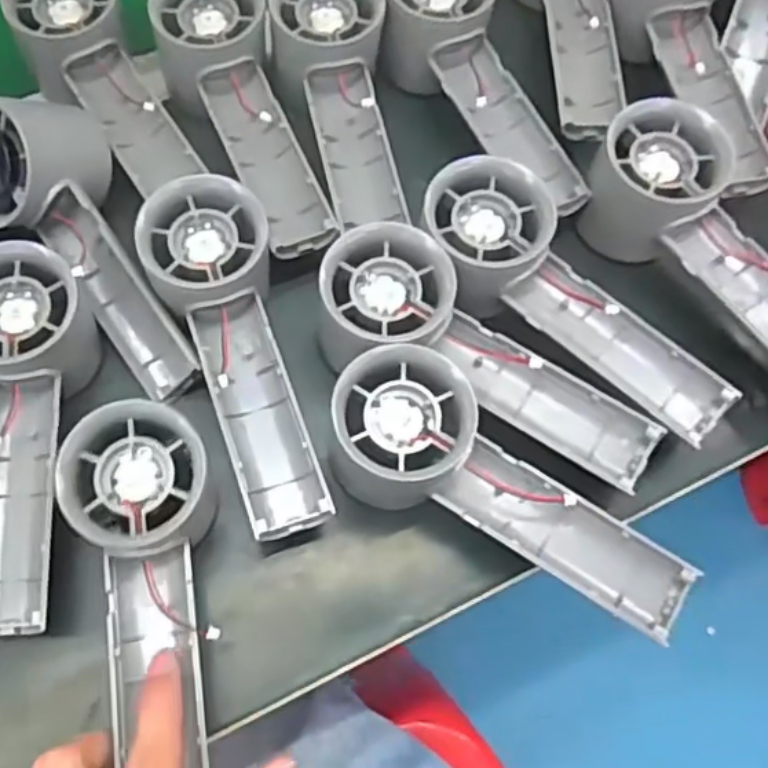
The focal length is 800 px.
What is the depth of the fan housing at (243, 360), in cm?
34.3
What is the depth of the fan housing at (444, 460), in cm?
32.8
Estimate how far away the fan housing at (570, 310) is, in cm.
36.1
